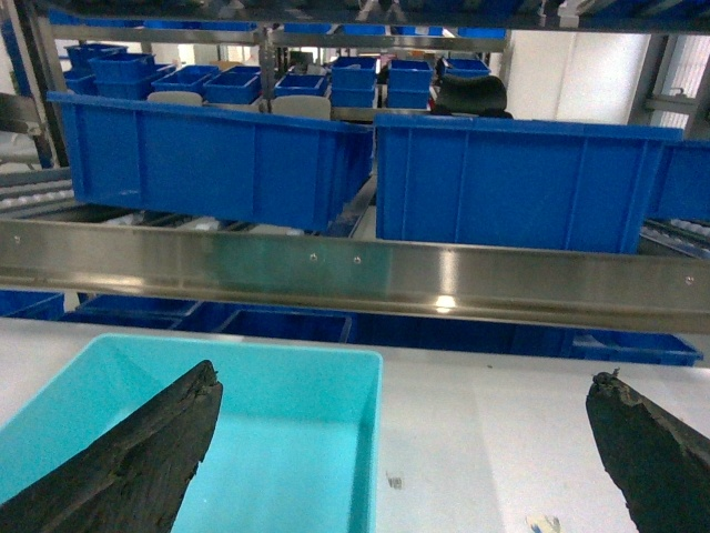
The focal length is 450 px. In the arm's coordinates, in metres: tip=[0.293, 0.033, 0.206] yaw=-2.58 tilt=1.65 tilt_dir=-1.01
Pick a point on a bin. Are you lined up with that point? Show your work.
Bin: pixel (300, 422)
Going straight down, the gripper lands: below the image
Error right in the image ≈ -0.080 m
Error up in the image ≈ 0.299 m
Image right, in the arm's axes = (cos(yaw), sin(yaw)) = (cos(-2.58), sin(-2.58)) = (-0.846, -0.533)
Image up, in the arm's axes = (-sin(yaw), cos(yaw)) = (0.533, -0.846)
Move = error right × image right + error up × image up = -0.080 × (-0.846, -0.533) + 0.299 × (0.533, -0.846) = (0.227, -0.210) m
Goal = tip + move = (0.293, 0.033) + (0.227, -0.210) = (0.520, -0.177) m
Length of the move = √(0.227² + (-0.210)²) = 0.309 m
Lined up (within 0.02 m)? 0.309 ≥ 0.02, so no
